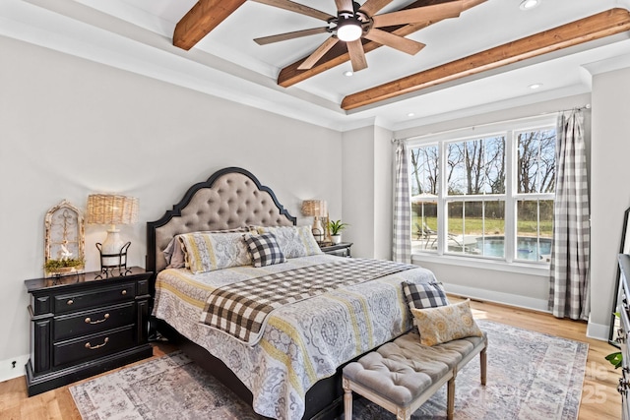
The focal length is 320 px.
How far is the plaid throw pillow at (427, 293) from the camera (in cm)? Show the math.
Edge pixels: (403, 295), (446, 295)
Actual span ≈ 32.3 cm
Span in pixels = 446 − 403 = 43 px
Depth = focal length × actual span / span in pixels = 320 × 32.3 / 43 = 240.4 cm
